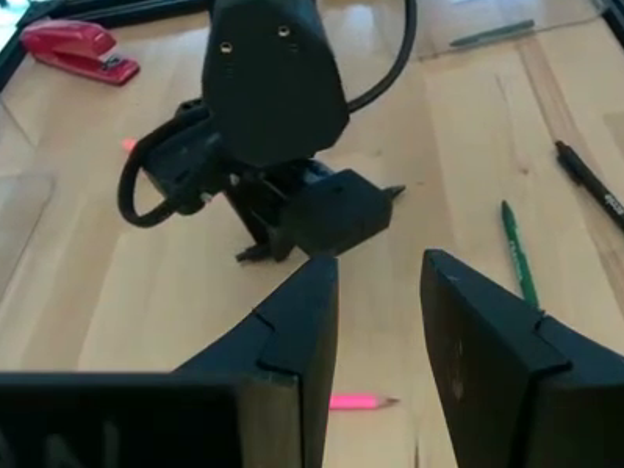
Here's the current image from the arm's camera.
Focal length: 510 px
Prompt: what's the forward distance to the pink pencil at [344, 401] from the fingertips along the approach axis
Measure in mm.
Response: Roughly 156 millimeters.

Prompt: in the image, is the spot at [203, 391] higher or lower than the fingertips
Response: Lower.

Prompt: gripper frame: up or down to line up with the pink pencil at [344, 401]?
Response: Down.

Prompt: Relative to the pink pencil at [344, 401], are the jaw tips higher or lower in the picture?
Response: Higher.

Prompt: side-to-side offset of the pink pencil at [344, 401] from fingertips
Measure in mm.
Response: Left by 3 millimeters.

